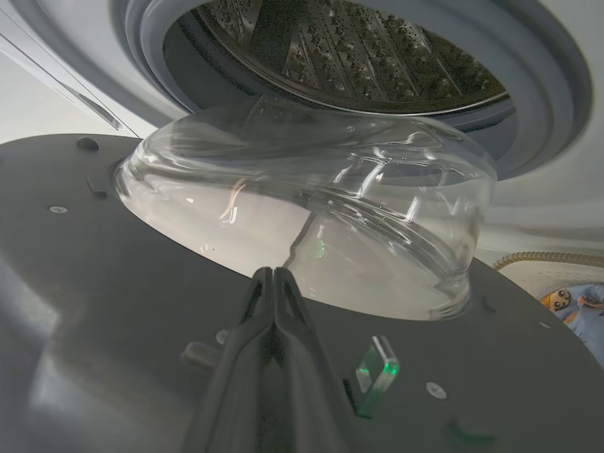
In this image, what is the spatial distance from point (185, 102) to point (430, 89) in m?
0.28

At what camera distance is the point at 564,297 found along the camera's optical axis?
0.44 metres

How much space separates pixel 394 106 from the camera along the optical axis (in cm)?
39.2

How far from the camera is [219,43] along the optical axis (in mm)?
297

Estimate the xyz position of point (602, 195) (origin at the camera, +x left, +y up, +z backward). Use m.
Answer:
(-0.220, 0.023, -0.246)

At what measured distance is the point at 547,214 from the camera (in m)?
0.34

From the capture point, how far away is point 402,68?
0.39 m

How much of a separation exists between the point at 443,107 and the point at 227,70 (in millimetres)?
239

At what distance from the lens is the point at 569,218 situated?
319 mm

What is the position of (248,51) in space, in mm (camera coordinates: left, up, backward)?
(59, 192, -334)

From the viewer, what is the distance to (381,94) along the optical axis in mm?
393

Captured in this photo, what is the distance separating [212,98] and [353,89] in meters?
0.18

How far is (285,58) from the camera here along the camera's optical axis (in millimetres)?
370

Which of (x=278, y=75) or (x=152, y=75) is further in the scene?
(x=278, y=75)

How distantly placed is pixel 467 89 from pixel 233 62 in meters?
0.25
